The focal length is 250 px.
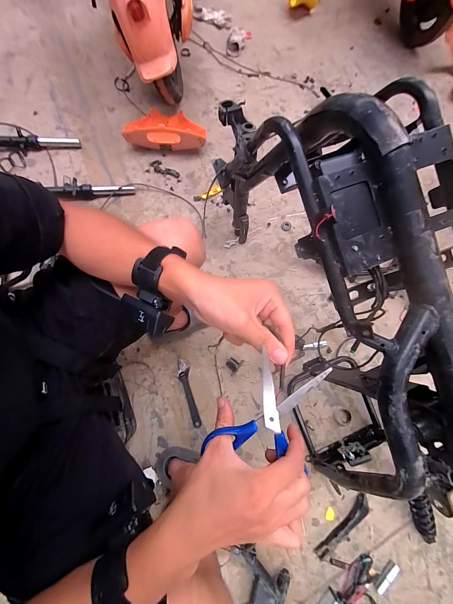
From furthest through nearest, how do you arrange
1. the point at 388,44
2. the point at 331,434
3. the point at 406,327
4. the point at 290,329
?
1. the point at 388,44
2. the point at 331,434
3. the point at 406,327
4. the point at 290,329

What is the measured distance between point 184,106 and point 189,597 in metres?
1.335

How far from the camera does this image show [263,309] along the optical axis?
24.9cm

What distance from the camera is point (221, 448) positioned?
24.6 centimetres

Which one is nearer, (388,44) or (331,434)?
(331,434)

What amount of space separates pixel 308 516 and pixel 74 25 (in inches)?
80.04

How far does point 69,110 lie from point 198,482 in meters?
1.278

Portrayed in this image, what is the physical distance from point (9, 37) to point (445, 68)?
1.948 meters

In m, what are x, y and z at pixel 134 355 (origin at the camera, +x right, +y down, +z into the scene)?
(-0.284, 0.163, 0.725)

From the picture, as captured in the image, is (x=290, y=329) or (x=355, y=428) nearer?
(x=290, y=329)

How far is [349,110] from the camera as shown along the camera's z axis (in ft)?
1.007

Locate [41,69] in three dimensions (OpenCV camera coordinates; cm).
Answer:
(-74.2, -91.9, 95.7)

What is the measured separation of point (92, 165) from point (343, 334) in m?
1.048

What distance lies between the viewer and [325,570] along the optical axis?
0.626 meters

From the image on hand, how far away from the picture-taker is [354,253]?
0.990 feet

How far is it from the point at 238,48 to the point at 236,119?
89.6 cm

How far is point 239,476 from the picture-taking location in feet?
0.736

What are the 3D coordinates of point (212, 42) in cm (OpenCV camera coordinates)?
(-7.4, -116.1, 113.7)

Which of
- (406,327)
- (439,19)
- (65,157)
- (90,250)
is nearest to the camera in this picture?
(90,250)

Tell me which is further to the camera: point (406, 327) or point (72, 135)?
point (72, 135)

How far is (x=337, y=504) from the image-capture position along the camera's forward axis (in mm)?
680

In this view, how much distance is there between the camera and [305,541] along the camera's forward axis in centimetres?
64.8

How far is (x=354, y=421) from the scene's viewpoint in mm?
742
